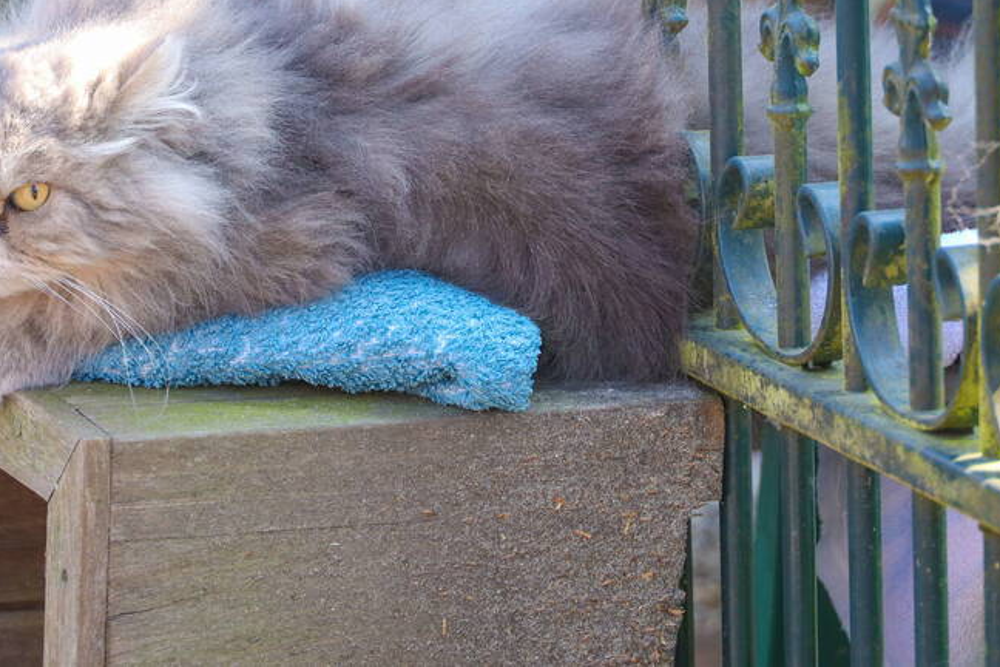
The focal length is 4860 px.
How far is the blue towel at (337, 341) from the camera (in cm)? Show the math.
Edges: (82, 367), (532, 396)
Real size ≈ 24.5 cm
Size in the image = √((532 - 82)² + (396 - 367)²) = 451 px
Depth = focal length · real size / size in the image = 4860 · 24.5 / 451 = 264.0 cm
